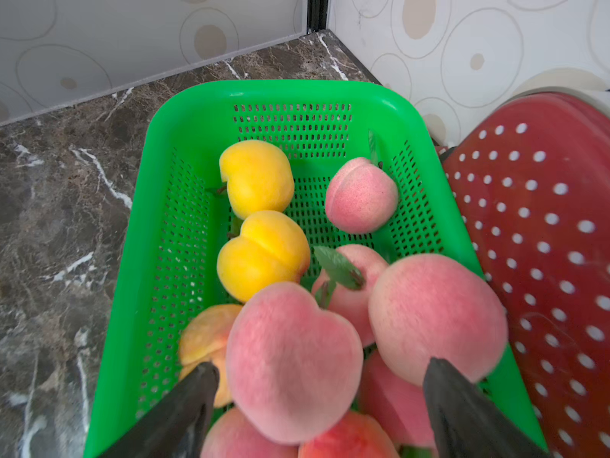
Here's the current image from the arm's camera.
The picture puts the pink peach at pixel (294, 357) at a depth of 0.13 meters.
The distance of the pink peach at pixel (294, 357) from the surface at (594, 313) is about 0.16 meters.
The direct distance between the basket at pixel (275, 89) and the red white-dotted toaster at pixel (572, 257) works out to 0.27 meters.
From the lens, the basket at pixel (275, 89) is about 0.27 meters away.
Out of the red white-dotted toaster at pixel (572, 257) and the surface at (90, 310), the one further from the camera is the surface at (90, 310).
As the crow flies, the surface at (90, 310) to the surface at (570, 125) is 0.41 meters.
